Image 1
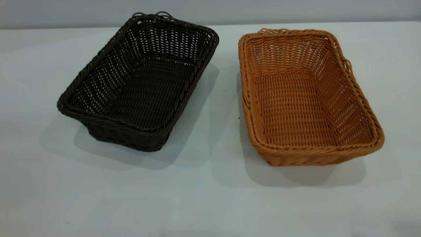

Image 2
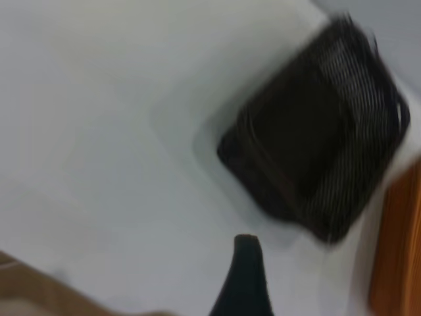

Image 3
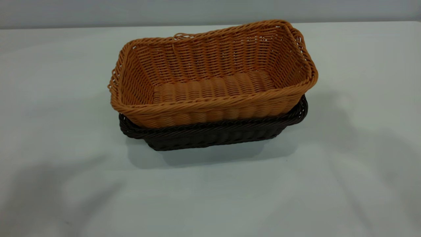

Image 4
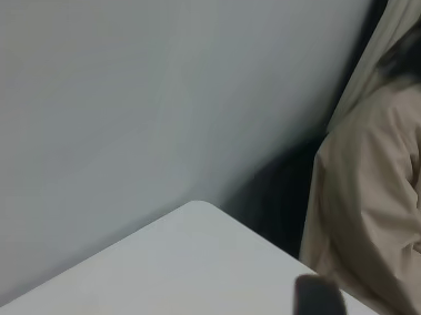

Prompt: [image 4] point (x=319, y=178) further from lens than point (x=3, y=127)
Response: yep

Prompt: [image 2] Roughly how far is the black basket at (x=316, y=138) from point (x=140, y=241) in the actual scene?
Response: ~0.302 meters

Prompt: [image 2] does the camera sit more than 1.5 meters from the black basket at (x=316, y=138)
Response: nope

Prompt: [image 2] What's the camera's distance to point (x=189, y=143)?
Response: Roughly 0.514 meters from the viewpoint.

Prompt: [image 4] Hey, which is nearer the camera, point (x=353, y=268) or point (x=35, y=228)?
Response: It's point (x=35, y=228).

